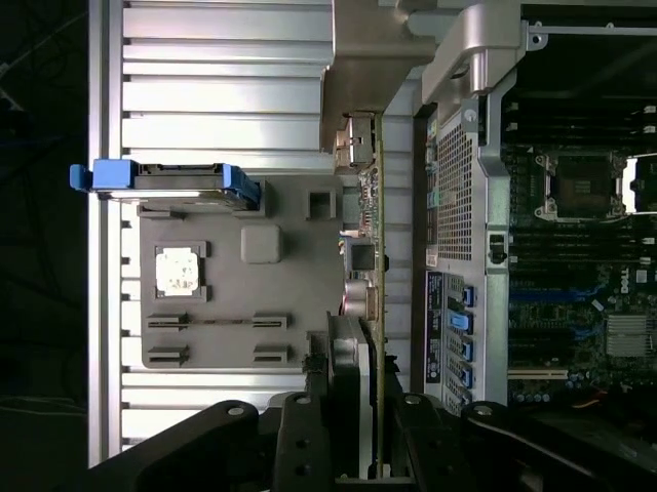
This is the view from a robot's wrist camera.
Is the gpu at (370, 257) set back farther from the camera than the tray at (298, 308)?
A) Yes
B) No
B)
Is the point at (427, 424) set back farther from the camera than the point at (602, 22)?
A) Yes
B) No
B)
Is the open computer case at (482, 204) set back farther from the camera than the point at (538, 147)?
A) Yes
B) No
B)
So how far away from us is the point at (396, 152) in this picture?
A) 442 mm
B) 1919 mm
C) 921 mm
A)
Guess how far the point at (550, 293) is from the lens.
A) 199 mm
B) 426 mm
B)
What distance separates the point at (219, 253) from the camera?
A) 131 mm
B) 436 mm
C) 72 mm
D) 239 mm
B)
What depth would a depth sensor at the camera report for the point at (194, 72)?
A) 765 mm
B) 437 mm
B)
